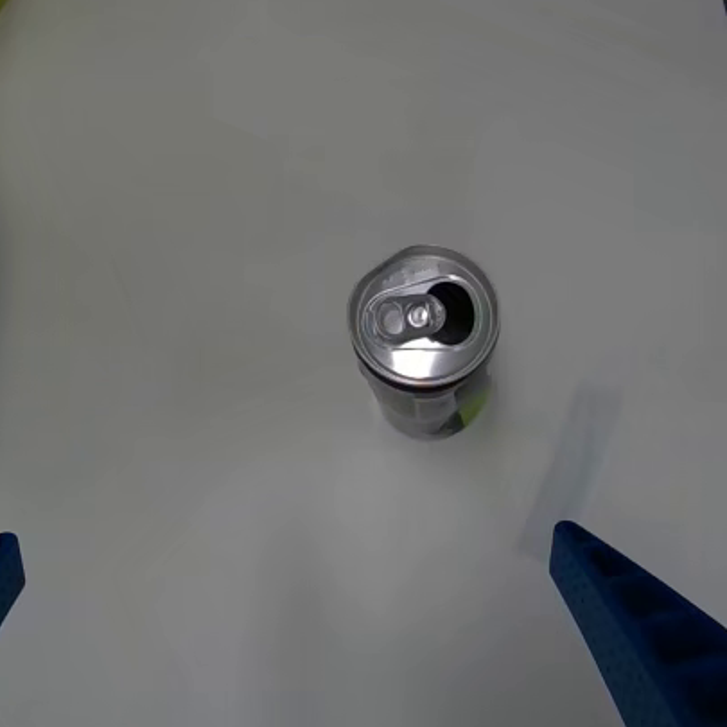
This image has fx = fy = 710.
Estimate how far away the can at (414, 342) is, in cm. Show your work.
Actual size ≈ 4.9 cm
Edge pixels: (352, 342), (496, 342)
Size in the image = 496 − 352 = 144 px
Depth = focal length × actual size ÷ size in the image = 710 × 4.9 ÷ 144 = 24.2 cm
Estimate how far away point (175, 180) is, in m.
0.406
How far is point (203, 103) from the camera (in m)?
0.418
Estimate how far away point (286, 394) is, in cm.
35.4
